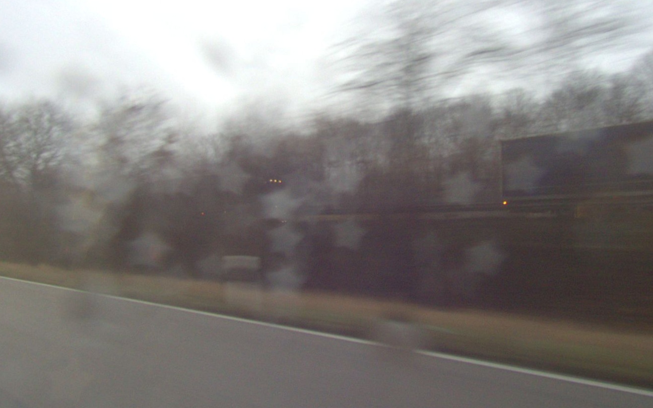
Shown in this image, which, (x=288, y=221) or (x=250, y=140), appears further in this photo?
(x=250, y=140)

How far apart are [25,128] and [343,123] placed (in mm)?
31579

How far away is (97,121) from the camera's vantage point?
2293cm

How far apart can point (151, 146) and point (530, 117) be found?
50.4 ft

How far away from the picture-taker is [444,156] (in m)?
13.6

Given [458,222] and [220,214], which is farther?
[220,214]

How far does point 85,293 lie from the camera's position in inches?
452

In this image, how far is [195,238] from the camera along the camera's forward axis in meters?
16.4

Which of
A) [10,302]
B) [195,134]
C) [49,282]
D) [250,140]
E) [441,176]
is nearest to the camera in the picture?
[10,302]

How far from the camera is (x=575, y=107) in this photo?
14.2 m

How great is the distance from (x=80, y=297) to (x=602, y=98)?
13880 millimetres

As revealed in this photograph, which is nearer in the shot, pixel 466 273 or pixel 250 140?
pixel 466 273

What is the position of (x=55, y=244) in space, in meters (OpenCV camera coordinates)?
(-12.68, 1.86, 22.78)

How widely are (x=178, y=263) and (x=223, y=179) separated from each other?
3741mm

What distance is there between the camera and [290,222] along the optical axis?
47.1ft

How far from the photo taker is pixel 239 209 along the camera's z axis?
591 inches

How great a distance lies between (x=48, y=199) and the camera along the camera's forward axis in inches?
1065

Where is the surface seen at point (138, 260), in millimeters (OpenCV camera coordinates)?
(-7819, 2283, 20324)

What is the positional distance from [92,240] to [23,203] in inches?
369

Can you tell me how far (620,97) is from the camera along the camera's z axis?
1129 centimetres

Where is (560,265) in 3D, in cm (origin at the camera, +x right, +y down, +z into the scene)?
(487, 125, 1036)

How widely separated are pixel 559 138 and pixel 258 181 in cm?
942

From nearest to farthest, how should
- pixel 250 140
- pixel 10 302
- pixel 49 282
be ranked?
1. pixel 10 302
2. pixel 49 282
3. pixel 250 140
